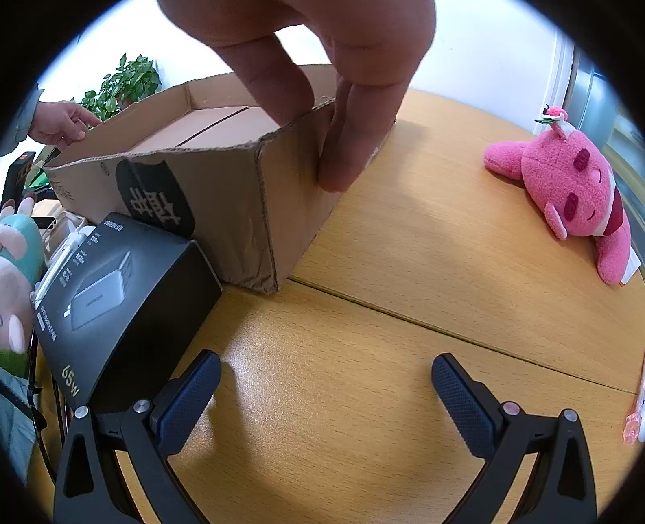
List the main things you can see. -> Cardboard box, charger box, plush toys, hands, plant, table, gripper jaws
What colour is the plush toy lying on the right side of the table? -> The plush toy on the right is pink.
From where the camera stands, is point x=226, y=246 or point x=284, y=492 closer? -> Of point x=226, y=246 and point x=284, y=492, the lower depth value goes to point x=284, y=492.
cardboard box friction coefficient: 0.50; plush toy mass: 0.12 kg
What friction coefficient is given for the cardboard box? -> 0.50
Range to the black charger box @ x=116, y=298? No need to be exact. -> The distance from the camera to the black charger box @ x=116, y=298 is 86 millimetres.
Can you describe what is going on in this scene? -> A hand is reaching over an open cardboard box on a wooden table, with a black charger box in front of it and a plush toy off to the right. The two dark jaws of a gripper reach in from the bottom of the view. Another hand, a leafy plant and some clutter are visible on the left.
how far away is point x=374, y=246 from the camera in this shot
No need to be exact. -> From the lens, point x=374, y=246 is about 154 millimetres away.
